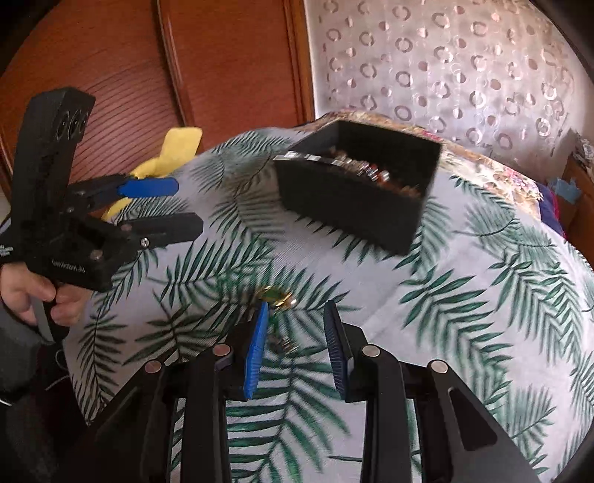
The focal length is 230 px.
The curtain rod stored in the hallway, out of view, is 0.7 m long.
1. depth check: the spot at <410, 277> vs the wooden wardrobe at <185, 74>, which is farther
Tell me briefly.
It's the wooden wardrobe at <185, 74>.
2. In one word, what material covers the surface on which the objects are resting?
Fabric
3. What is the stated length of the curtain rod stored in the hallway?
0.7 m
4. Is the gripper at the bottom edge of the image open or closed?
It is open.
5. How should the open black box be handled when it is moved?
Grip it firmly by its walls and keep it level so that the small items inside do not spill.
